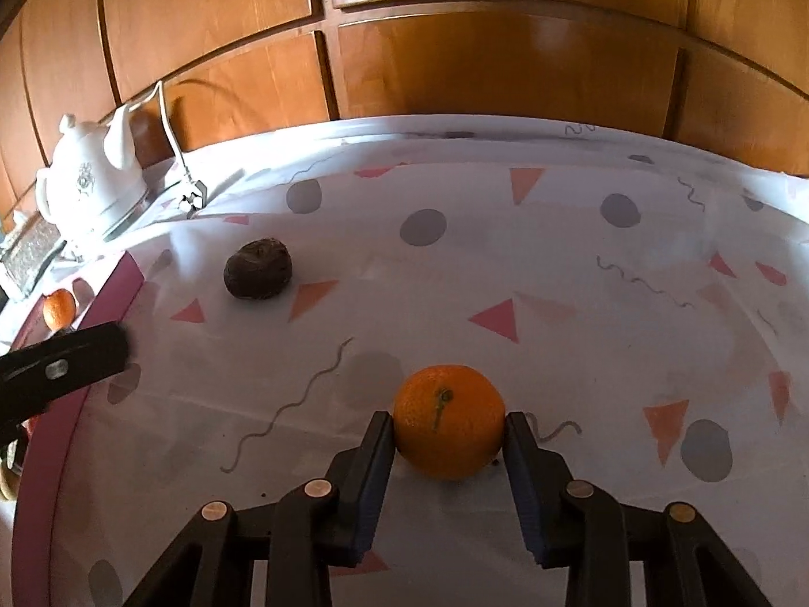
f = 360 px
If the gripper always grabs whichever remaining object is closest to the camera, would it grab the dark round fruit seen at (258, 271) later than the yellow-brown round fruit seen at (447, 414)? yes
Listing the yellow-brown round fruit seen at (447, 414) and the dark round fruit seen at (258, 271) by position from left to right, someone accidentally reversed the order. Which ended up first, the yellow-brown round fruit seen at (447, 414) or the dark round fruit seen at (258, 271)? the yellow-brown round fruit
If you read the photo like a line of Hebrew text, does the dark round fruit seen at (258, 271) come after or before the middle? after
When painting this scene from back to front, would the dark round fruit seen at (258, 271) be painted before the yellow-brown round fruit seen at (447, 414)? yes
